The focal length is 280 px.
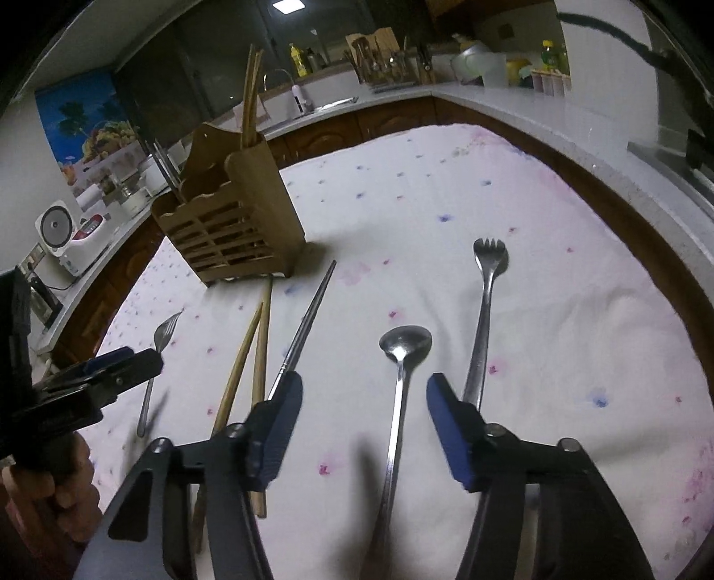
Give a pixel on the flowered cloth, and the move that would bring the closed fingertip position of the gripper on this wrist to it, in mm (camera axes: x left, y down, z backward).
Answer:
[558, 290], offset (-148, -48, -41)

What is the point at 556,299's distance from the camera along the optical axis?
0.547 feet

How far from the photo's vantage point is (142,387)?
233 mm

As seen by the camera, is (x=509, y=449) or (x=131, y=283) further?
(x=131, y=283)

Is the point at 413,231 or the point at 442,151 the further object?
the point at 442,151

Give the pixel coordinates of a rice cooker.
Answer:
(66, 236)

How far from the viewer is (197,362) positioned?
233mm

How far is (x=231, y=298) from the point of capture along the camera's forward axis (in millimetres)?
287

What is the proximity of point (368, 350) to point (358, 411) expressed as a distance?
0.046 m

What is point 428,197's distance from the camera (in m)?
0.307

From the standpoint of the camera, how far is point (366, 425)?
15.5 centimetres

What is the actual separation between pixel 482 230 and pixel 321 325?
175 millimetres

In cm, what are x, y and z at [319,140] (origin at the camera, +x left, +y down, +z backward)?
(19.9, -77.9, -111.3)

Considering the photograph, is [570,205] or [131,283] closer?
[570,205]

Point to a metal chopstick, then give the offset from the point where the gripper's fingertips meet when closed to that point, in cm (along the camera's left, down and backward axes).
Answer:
(306, 321), offset (4.8, -2.3, -9.9)

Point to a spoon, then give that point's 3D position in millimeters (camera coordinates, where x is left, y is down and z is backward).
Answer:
(399,384), at (-23, 49, -167)

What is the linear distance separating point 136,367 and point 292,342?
125 millimetres

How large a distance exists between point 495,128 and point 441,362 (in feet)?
1.940

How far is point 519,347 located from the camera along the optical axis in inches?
6.14

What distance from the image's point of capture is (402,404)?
0.515ft

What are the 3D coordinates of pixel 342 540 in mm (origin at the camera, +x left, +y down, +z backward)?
(11, 128, -109)
